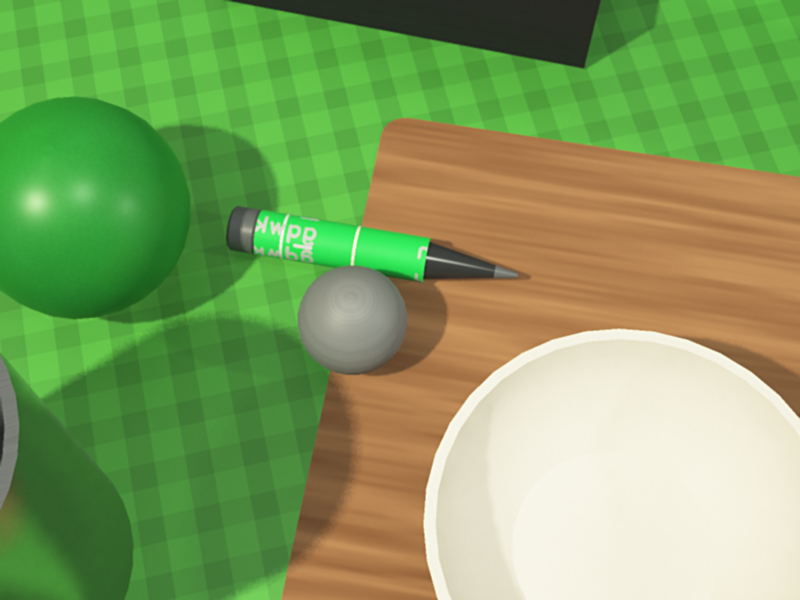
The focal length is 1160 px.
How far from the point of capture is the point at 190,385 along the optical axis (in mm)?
365

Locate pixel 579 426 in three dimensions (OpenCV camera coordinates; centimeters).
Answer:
(5.4, 3.8, 34.9)

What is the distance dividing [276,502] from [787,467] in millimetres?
148

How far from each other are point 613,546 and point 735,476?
0.134 ft

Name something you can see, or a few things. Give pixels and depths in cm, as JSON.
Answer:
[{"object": "ball", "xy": [352, 320], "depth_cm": 33.8}]

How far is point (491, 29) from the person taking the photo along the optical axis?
0.404m

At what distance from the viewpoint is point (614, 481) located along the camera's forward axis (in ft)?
1.140

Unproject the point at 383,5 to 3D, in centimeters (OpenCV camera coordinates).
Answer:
(-0.6, -10.2, 40.5)

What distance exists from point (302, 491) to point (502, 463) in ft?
0.200

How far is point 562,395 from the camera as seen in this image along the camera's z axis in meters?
0.344

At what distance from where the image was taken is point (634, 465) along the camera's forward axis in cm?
35.0

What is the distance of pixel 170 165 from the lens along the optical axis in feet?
1.125

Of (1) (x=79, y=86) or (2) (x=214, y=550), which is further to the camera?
(1) (x=79, y=86)

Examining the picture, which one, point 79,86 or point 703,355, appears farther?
point 79,86

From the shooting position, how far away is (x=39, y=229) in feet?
1.050

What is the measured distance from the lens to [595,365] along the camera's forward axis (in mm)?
339

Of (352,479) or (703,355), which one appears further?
(352,479)

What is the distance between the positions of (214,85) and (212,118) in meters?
0.014
